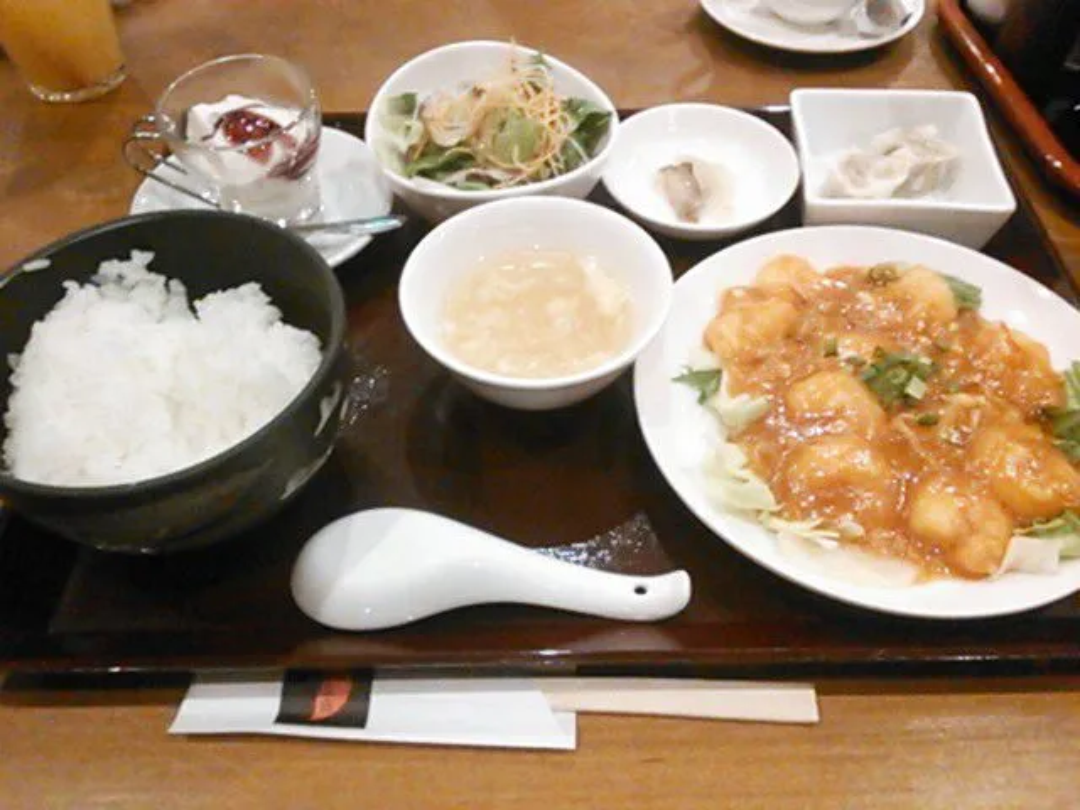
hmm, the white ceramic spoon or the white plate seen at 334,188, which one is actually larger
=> The white ceramic spoon.
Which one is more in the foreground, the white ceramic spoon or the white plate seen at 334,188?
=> The white ceramic spoon.
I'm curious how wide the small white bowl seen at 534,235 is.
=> Approximately 108 mm.
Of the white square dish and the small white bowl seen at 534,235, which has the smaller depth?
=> The small white bowl.
